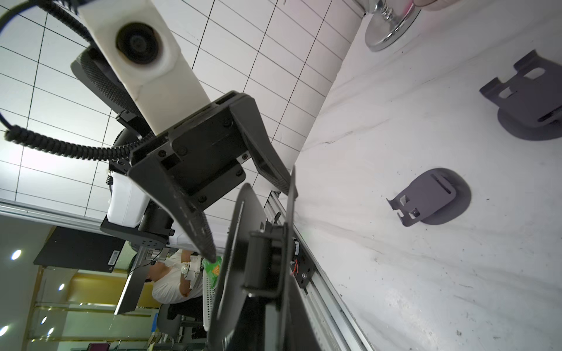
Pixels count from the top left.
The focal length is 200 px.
- Is the spot at pixel column 113, row 150 more in the foreground than the spot at pixel column 297, row 270? Return a boolean.
- true
- Is the spot at pixel column 217, row 16 more in the foreground than the spot at pixel column 136, row 164? Return a boolean.
- false
- Is the spot at pixel column 461, row 87 more in the foreground than the spot at pixel column 193, row 97? Return a boolean.
- false
- camera to the spot at pixel column 330, row 53 distance pls
Round it. Tell me briefly.
- I'd say 29 inches.
